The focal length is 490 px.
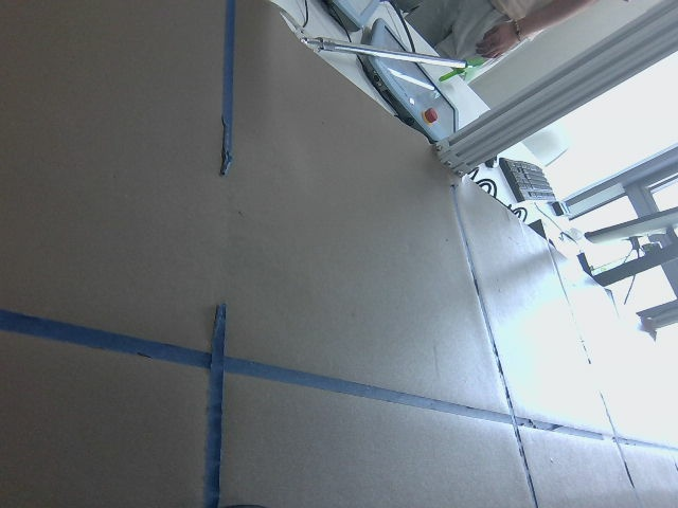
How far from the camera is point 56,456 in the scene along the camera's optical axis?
0.212 m

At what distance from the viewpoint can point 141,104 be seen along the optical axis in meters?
0.334

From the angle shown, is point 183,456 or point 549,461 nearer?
point 183,456

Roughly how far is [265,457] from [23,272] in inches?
6.48

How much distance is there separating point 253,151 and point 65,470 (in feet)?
0.881

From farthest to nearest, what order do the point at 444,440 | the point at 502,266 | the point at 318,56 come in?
the point at 502,266
the point at 318,56
the point at 444,440

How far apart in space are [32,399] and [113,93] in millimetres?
200

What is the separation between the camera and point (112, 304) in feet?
0.855

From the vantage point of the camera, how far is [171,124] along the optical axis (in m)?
0.348

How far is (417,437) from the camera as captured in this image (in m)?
0.410

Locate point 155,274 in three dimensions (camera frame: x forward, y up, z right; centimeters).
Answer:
(28.8, -1.0, -10.8)

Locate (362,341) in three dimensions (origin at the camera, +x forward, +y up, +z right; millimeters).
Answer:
(410, -70, 19)

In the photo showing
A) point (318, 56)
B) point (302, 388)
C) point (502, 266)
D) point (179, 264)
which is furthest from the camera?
point (502, 266)

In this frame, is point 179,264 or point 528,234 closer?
point 179,264

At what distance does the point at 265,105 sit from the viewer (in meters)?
0.448

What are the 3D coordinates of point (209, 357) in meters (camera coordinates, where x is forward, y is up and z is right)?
(0.292, -0.060, -0.077)

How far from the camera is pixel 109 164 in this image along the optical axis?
0.295m

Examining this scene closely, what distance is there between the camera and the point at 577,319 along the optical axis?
0.940m

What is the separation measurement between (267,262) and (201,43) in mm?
200

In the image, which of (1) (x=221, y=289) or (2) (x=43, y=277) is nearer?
(2) (x=43, y=277)

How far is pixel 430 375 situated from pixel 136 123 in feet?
1.079

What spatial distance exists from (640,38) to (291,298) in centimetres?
51.7

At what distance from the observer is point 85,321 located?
246mm
